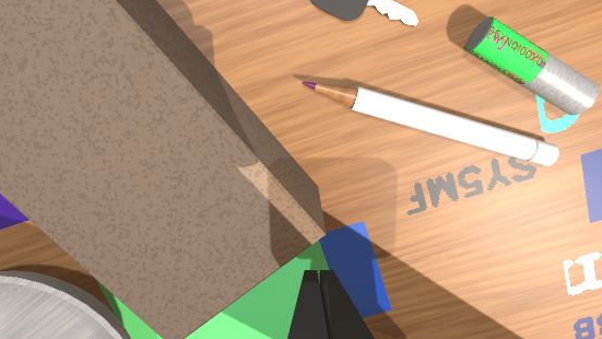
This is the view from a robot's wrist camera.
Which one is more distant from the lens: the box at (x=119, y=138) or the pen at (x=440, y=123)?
The pen.

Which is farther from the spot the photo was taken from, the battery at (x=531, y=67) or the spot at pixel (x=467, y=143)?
The spot at pixel (x=467, y=143).

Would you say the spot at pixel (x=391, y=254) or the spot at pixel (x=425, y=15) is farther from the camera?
The spot at pixel (x=391, y=254).

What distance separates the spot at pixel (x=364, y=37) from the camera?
16.3 centimetres.

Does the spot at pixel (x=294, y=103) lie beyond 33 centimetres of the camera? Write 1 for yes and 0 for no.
0

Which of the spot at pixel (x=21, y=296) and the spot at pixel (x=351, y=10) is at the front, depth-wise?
The spot at pixel (x=351, y=10).

